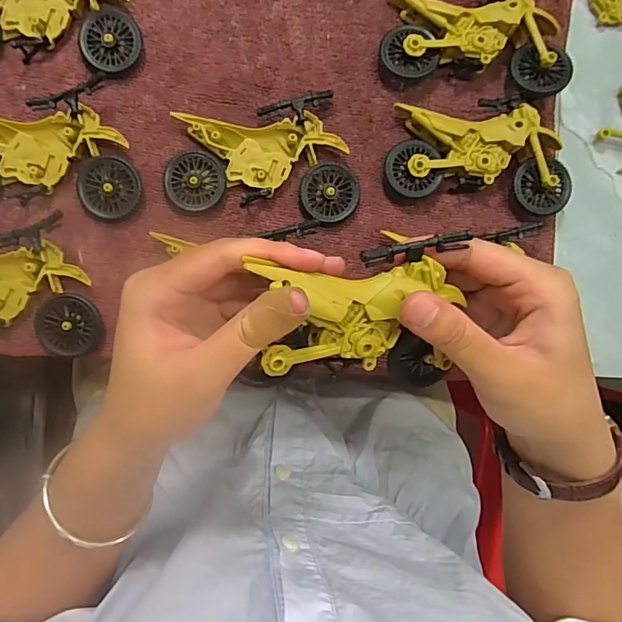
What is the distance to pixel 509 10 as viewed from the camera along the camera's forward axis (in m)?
0.290

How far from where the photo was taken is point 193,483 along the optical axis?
362 millimetres

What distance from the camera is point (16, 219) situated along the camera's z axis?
263mm

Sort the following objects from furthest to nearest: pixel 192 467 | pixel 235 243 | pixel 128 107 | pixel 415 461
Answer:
pixel 415 461
pixel 192 467
pixel 128 107
pixel 235 243

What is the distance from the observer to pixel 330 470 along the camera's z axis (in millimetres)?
355

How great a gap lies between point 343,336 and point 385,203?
5.17 inches

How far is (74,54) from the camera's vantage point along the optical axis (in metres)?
0.268

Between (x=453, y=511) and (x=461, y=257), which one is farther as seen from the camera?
(x=453, y=511)

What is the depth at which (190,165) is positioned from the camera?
0.273 meters

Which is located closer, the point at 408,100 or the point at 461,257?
the point at 461,257

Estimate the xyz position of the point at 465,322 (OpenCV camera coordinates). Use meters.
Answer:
(0.063, 0.004, 0.197)

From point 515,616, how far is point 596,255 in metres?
0.234

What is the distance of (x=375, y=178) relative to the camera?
0.984 ft

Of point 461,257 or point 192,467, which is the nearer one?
point 461,257

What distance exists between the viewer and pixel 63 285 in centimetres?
26.4

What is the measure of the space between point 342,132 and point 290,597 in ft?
0.868

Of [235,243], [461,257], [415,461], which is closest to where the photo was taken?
[235,243]

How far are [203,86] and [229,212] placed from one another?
0.080m

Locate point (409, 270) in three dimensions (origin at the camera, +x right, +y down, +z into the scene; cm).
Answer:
(4.2, -1.8, 20.6)

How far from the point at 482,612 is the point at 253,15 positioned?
36.2 centimetres

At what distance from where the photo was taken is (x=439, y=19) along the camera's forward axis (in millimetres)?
288

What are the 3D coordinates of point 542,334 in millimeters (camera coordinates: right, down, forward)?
(98, 10, 204)

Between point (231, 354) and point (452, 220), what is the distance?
7.57 inches
